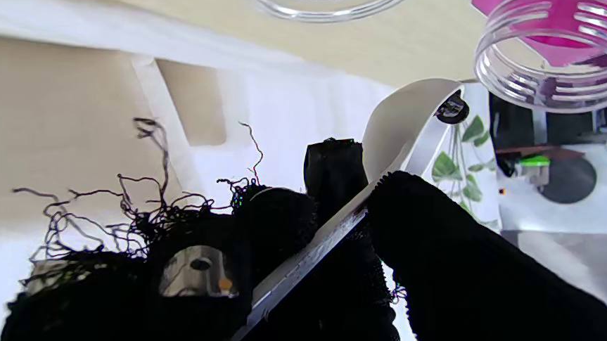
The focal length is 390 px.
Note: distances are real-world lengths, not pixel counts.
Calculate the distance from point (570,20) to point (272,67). about 22 in
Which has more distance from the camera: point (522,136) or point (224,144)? point (522,136)
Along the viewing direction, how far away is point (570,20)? about 5 in
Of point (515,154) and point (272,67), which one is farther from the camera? point (515,154)
